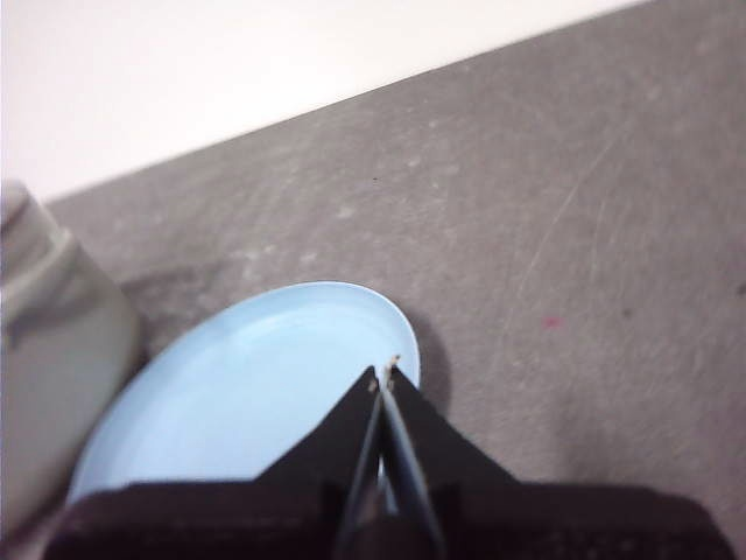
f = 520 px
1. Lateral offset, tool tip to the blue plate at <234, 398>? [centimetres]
8.9 centimetres left
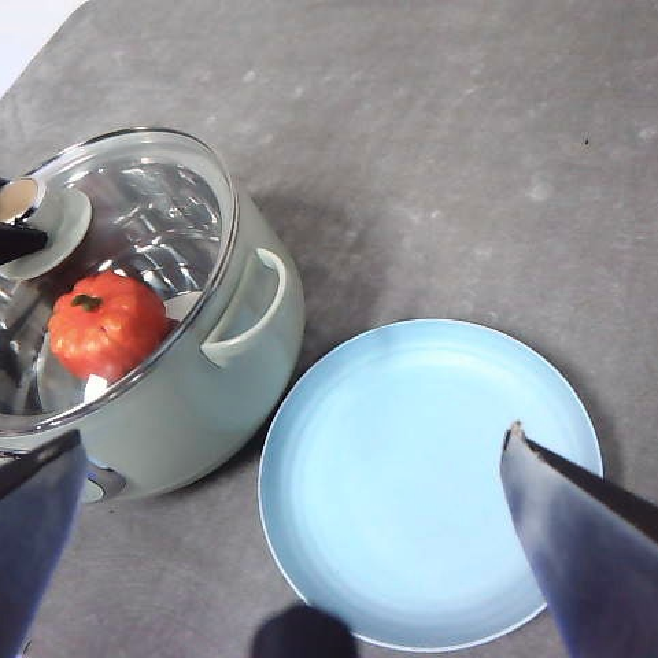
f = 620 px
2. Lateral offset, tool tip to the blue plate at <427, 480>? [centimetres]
8.1 centimetres right
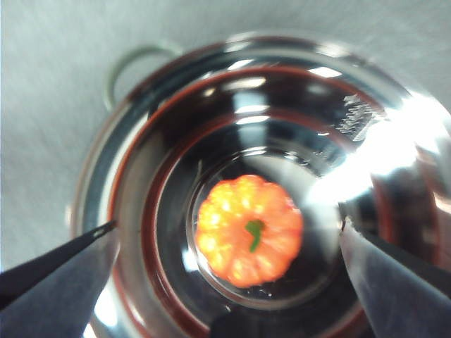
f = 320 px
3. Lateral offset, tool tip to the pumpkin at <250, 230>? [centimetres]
1.3 centimetres right
